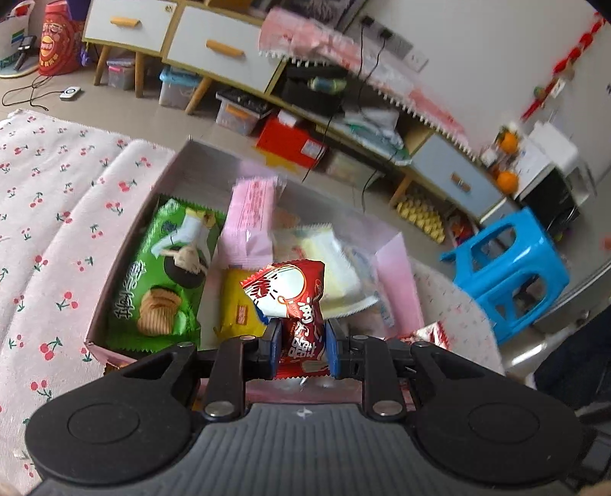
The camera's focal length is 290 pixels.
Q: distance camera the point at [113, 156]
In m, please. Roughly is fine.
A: About 0.23 meters
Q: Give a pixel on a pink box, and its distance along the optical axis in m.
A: [133, 239], 0.15 meters
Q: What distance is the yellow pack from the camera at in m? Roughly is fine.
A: About 0.19 meters
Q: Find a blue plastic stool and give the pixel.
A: [508, 274]
